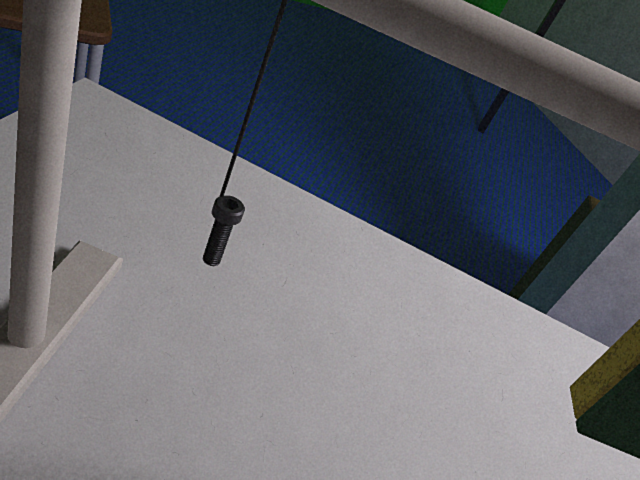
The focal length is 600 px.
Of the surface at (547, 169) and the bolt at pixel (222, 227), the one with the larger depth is the surface at (547, 169).
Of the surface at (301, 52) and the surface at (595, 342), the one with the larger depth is the surface at (301, 52).
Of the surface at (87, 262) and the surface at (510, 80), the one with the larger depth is the surface at (87, 262).
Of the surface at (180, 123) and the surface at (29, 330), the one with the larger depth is the surface at (180, 123).
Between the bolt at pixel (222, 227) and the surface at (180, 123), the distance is 1.847 meters.
